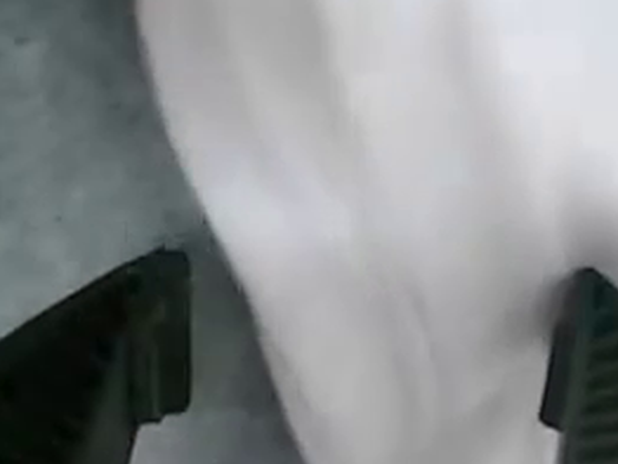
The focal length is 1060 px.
does the spot at x=274, y=330 sit further than 90mm away from the lens
A) No
B) Yes
=> B
So how far away from us is the spot at x=137, y=415 in this picture?
A) 60mm
B) 228mm
C) 117mm
D) 444mm
=> C
Guess how far the spot at x=137, y=385 is from the lens.
A) 115mm
B) 548mm
C) 53mm
D) 251mm
=> A
Between the spot at x=418, y=43 and the spot at x=57, y=8, how far is it?
A) 23mm
B) 38mm
C) 8mm
D) 14mm
=> B
how far away is the spot at x=388, y=196 from the camera in this shot
A) 81mm
B) 122mm
C) 183mm
=> B
